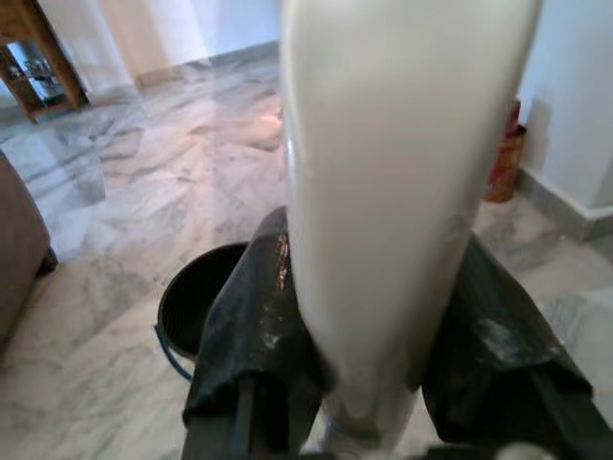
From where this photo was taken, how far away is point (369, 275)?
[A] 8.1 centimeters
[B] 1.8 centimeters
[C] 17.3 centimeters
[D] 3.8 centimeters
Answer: [A]
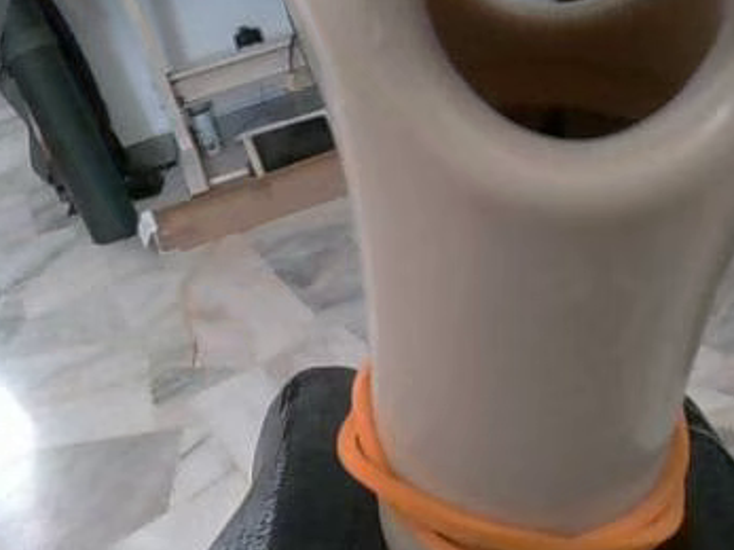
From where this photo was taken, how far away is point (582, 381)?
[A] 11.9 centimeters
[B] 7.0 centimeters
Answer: [B]
